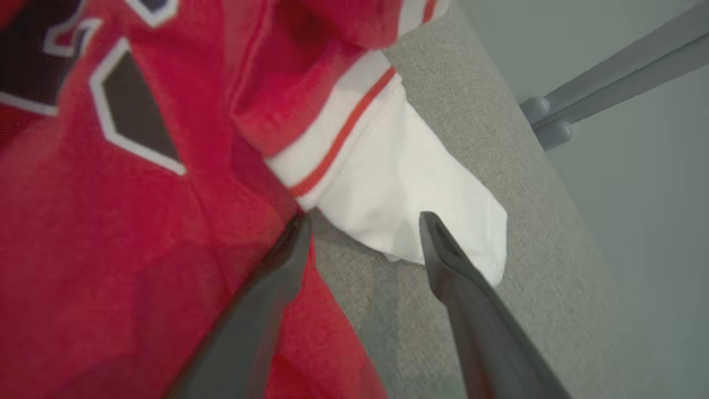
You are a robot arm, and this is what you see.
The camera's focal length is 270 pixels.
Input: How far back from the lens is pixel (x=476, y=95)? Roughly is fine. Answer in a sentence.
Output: From the lens, pixel (x=476, y=95) is about 6 in away.
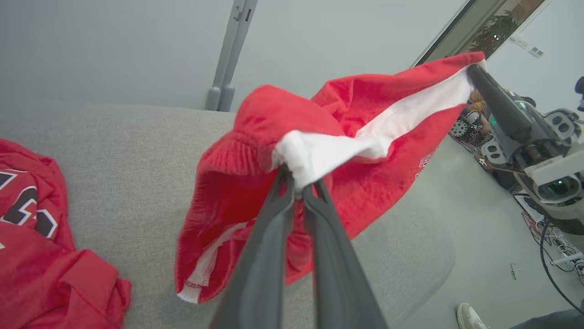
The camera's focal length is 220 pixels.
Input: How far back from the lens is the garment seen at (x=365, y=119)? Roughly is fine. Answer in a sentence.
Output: From the lens, the garment seen at (x=365, y=119) is about 8 in away.
